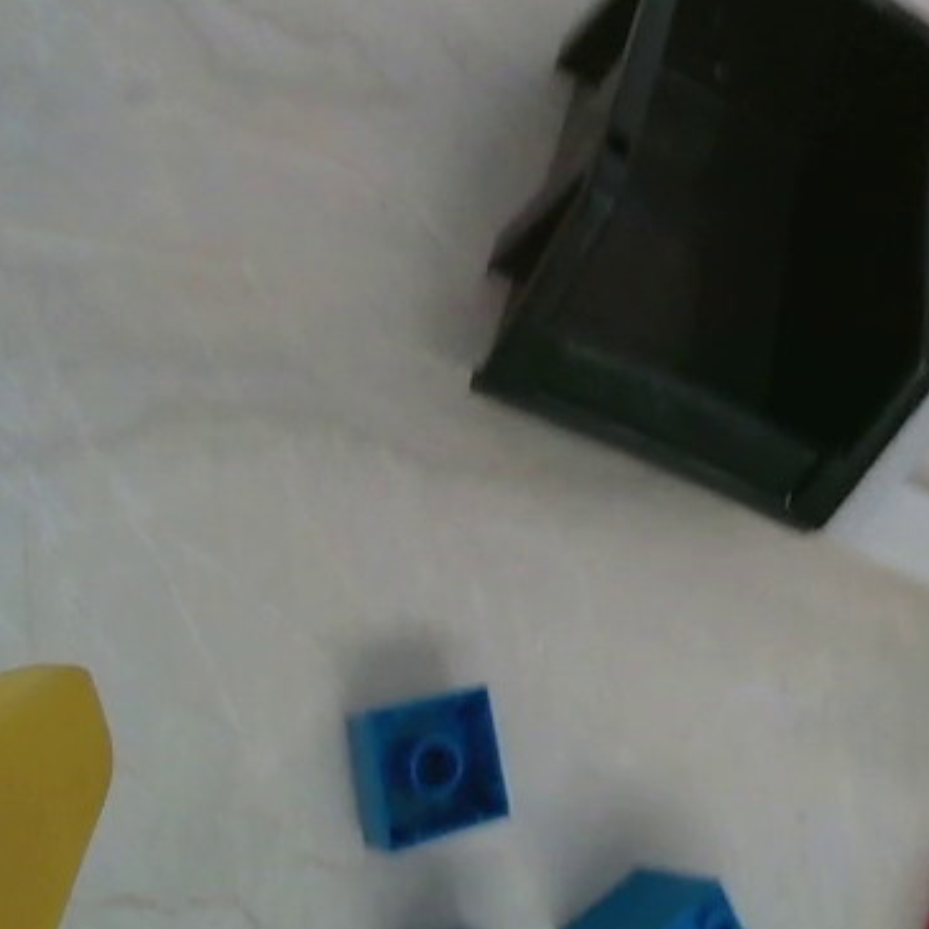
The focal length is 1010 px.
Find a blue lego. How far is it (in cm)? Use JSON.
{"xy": [424, 761], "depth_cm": 24.2}
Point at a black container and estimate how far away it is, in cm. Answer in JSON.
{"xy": [726, 256], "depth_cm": 36.9}
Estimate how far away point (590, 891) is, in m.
0.27
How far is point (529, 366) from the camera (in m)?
0.27
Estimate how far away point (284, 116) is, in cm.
30.6
